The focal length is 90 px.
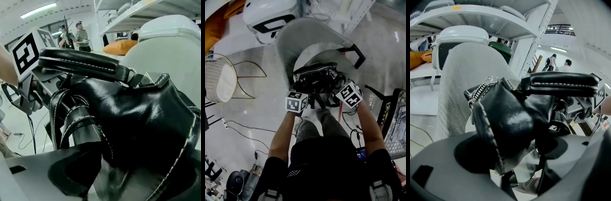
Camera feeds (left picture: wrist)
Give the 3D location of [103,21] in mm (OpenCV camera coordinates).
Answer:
(-20, -1364, 1373)

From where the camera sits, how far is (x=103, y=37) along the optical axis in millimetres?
3871

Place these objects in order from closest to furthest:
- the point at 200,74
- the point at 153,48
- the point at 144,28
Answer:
the point at 200,74, the point at 153,48, the point at 144,28

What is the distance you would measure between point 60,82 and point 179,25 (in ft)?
1.44

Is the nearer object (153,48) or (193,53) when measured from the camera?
(193,53)

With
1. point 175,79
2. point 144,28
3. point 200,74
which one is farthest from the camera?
point 144,28

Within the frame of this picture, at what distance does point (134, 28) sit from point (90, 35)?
11.075ft

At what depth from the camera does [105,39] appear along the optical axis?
151.34 inches

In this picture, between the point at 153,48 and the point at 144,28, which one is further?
the point at 144,28

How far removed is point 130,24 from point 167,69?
102.5 cm

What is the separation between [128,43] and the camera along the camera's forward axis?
2.619ft

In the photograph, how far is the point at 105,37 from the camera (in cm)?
381.9

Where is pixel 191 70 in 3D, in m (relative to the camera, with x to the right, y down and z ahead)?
(0.245, -0.086, 0.173)

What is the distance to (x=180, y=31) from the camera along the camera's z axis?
0.21 meters

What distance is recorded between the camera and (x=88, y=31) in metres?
3.74

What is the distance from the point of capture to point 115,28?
0.98 meters

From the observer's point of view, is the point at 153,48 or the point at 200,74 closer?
the point at 200,74

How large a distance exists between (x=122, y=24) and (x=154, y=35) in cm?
74.4

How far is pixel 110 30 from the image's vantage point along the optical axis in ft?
3.64

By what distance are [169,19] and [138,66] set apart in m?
0.27

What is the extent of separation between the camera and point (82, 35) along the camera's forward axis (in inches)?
109.98

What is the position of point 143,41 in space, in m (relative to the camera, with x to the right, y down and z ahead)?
(0.145, -0.216, 0.279)

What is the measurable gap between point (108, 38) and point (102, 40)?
0.47 m
